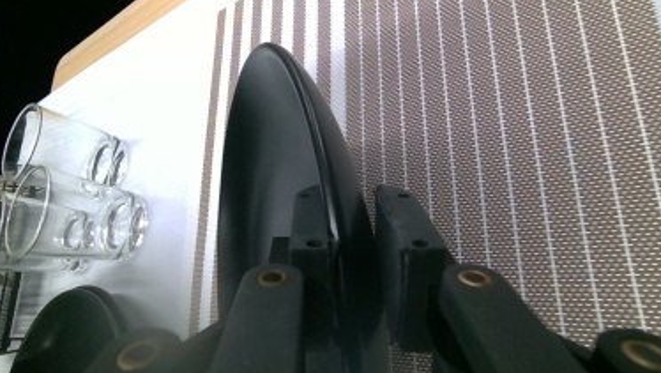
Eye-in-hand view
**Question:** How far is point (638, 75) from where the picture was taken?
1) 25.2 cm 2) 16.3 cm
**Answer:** 2)

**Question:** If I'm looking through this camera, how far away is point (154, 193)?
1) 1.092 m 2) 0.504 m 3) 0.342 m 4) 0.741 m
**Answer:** 3)

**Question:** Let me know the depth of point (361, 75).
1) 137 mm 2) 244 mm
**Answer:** 2)

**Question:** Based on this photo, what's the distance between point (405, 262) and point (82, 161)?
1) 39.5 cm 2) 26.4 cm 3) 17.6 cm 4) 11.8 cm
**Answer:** 1)

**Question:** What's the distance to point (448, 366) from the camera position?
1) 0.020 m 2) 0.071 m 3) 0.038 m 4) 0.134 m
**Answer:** 2)

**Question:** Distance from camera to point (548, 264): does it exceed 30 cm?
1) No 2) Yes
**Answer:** 1)

